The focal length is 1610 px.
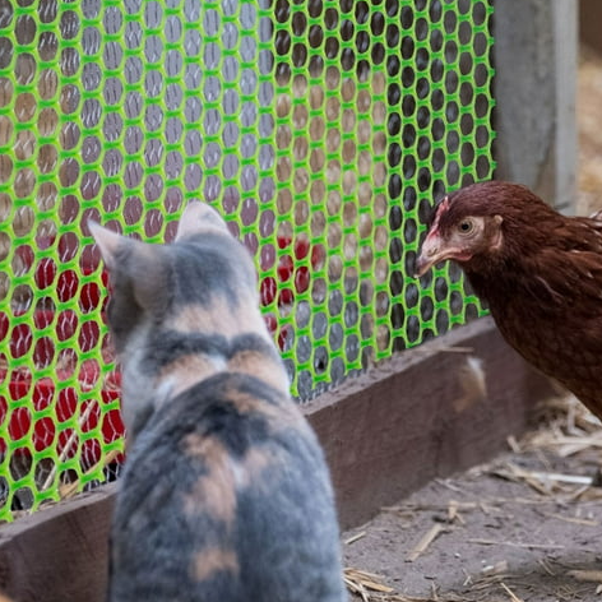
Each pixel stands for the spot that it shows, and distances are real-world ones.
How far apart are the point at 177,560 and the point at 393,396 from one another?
1.62 metres

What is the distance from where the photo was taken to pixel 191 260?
262cm

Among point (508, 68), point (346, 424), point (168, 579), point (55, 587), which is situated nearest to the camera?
point (168, 579)

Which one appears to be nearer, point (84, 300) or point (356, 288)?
point (84, 300)

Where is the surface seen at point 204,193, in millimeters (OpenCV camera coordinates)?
(-199, -223, 3317)

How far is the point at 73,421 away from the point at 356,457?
3.24ft

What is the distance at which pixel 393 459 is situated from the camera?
13.1 feet

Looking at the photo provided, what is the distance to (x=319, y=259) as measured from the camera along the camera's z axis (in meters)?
3.79

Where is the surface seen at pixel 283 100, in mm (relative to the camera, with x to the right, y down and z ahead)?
(-40, -468, 3740)

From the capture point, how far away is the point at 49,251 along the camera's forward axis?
115 inches

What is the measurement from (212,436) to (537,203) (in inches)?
50.7

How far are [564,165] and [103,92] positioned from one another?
1983 mm

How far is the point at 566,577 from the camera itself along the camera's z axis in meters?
3.63

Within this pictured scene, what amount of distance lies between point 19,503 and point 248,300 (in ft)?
2.19

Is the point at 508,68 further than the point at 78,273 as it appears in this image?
Yes

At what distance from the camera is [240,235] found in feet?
11.2

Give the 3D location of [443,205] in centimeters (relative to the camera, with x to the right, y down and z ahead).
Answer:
(30, -20, 341)

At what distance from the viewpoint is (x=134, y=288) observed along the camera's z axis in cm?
260

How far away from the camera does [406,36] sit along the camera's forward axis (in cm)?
405

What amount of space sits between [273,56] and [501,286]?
0.70 meters

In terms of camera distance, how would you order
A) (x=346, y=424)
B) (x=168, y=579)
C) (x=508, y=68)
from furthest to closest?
(x=508, y=68), (x=346, y=424), (x=168, y=579)

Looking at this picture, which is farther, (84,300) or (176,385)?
(84,300)

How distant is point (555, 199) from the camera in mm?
4589
